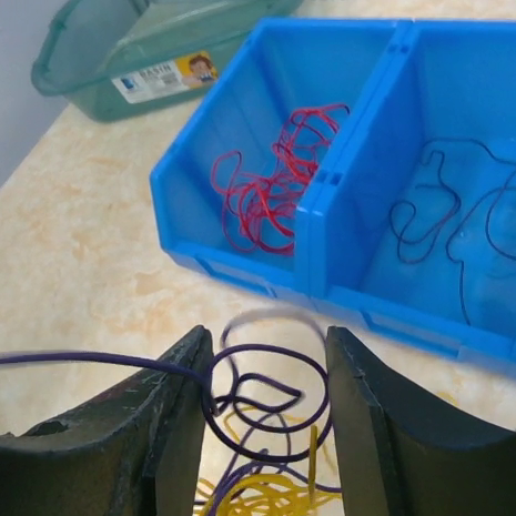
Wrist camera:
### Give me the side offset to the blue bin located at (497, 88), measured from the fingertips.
Right by 18.0 cm.

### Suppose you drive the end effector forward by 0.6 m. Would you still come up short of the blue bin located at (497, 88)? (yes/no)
No.

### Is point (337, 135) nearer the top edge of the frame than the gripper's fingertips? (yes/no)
Yes.

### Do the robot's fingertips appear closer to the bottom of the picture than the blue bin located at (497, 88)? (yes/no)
Yes.

